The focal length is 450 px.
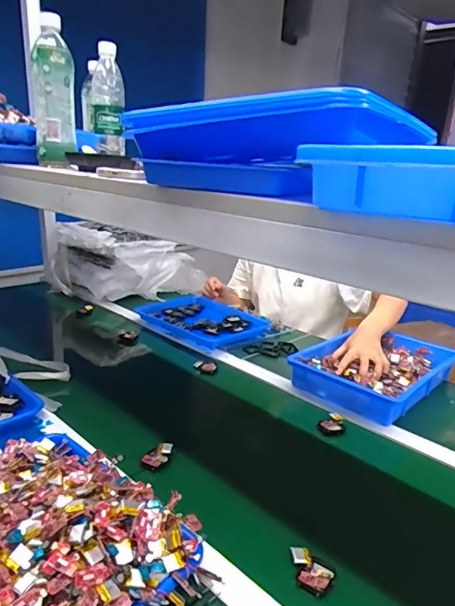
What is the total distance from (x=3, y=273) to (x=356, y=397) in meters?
1.637

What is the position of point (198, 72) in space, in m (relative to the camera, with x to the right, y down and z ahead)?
(-0.136, -1.069, 2.136)

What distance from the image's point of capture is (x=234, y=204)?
0.410m

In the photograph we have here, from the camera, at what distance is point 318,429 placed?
78.5cm

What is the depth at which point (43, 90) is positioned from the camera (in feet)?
2.189

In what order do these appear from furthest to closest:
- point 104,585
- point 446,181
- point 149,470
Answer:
point 149,470, point 104,585, point 446,181

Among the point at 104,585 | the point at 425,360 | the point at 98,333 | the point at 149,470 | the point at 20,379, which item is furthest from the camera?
the point at 98,333

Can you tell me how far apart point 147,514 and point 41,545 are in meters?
0.113

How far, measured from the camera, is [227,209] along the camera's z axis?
42.1 cm

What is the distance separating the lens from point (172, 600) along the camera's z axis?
0.433 meters

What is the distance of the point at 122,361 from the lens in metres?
1.389

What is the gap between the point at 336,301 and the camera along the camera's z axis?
129.5 centimetres

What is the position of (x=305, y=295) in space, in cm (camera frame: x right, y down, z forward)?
(22.6, -2.2, 131.0)

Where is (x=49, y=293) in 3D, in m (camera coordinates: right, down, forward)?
(-0.577, -0.031, 1.452)

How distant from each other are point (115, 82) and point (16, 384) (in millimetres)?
595

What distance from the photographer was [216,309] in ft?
4.297

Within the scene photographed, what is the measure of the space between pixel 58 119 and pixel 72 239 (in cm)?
73.3

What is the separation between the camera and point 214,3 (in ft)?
7.014

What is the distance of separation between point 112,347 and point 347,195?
45.54 inches

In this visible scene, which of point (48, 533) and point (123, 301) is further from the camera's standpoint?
point (123, 301)

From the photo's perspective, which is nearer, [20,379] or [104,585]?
[104,585]

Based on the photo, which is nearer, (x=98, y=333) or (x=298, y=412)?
(x=298, y=412)

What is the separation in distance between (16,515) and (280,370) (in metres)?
0.658
